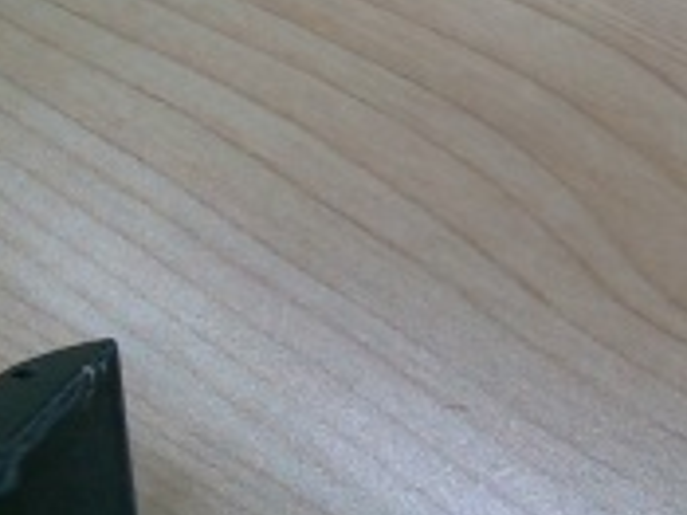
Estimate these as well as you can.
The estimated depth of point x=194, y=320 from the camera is 116 mm.
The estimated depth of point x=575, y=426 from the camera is 103 mm.
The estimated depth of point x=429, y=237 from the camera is 120 mm.
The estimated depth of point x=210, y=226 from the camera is 124 mm.
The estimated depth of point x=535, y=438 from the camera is 102 mm.
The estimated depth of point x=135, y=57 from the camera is 143 mm.
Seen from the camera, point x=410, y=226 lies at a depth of 121 mm.
